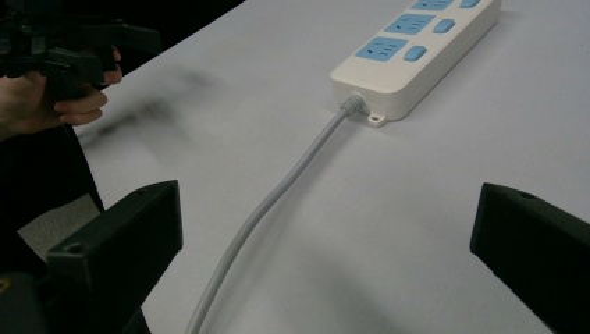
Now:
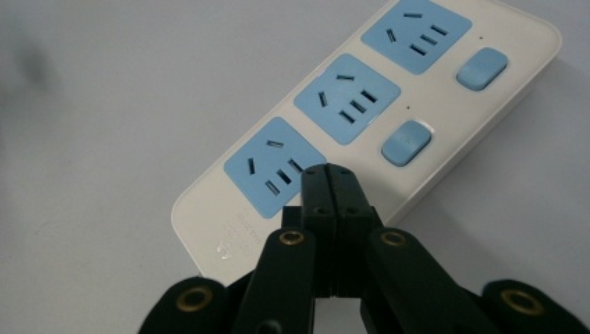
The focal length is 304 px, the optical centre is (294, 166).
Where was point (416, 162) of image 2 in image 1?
[450, 30]
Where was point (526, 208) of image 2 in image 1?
[510, 53]
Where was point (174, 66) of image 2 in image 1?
[294, 57]
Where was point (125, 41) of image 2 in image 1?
[257, 57]
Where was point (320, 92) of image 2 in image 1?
[396, 25]
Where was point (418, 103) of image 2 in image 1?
[444, 16]
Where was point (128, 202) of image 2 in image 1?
[283, 108]
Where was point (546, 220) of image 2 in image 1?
[520, 54]
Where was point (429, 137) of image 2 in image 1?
[453, 22]
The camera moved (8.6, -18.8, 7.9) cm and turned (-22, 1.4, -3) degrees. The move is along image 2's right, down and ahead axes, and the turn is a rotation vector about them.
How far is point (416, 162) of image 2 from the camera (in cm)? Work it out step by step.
Same point in image 1: (450, 30)
Lens distortion: small
Without the rotation = (450, 30) rotated by (22, -1.4, 3) degrees = (499, -133)
Disparity in y = -133 − 162 = -295 px
Pixels from centre = -133 − 166 = -299 px
Depth = (focal length × move down − pixels from centre × move ahead) / disparity = (304 × (-18.8) − (-299) × 7.9) / (-295) = (-5715.2 − (-2362.1)) / (-295) = -3353.1 / (-295) = 11.4 cm
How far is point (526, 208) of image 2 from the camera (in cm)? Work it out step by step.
Same point in image 1: (510, 53)
Lens distortion: small
Without the rotation = (510, 53) rotated by (22, -1.4, 3) degrees = (562, -91)
Disparity in y = -91 − 208 = -299 px
Pixels from centre = -91 − 166 = -257 px
Depth = (focal length × move down − pixels from centre × move ahead) / disparity = (304 × (-18.8) − (-257) × 7.9) / (-299) = (-5715.2 − (-2030.3)) / (-299) = -3684.9 / (-299) = 12.3 cm
